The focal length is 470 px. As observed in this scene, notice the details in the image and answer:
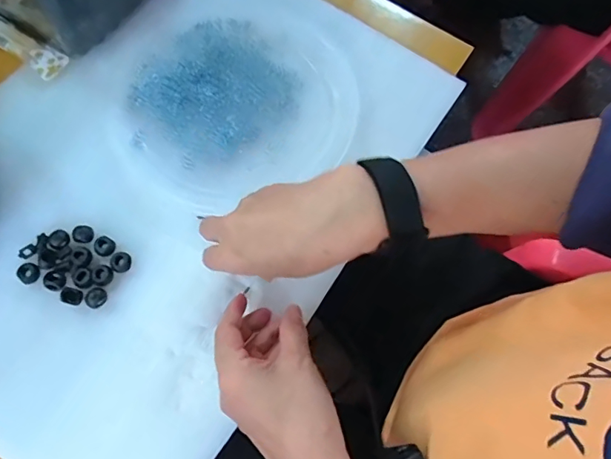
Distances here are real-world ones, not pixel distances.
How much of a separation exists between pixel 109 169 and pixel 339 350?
0.324 metres

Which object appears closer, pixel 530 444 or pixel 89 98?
pixel 530 444

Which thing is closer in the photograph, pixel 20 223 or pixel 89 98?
pixel 20 223

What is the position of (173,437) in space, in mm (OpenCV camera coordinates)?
(-107, 168, 372)

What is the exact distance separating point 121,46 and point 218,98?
0.404ft

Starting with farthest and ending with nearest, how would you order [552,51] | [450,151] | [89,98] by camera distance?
1. [552,51]
2. [89,98]
3. [450,151]

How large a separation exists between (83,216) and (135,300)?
9.2 cm

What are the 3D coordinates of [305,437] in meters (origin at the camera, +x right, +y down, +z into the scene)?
(0.000, 0.137, 0.310)

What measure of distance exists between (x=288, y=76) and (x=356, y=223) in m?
0.242

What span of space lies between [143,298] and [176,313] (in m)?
0.032

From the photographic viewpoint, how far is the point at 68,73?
460mm

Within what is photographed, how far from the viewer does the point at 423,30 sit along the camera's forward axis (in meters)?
0.561

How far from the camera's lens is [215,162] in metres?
0.446

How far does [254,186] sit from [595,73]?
3.190 ft

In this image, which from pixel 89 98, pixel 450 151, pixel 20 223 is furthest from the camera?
pixel 89 98

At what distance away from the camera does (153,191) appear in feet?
1.407

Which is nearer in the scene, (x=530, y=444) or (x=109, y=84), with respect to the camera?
(x=530, y=444)

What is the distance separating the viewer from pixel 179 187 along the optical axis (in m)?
0.435

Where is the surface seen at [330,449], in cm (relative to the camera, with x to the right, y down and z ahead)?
(1.6, 14.3, 30.8)

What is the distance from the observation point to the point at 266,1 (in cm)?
52.0

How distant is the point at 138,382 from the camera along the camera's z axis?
0.381 meters

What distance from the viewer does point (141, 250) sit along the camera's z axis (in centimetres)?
41.3

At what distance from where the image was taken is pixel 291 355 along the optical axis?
34.6 cm
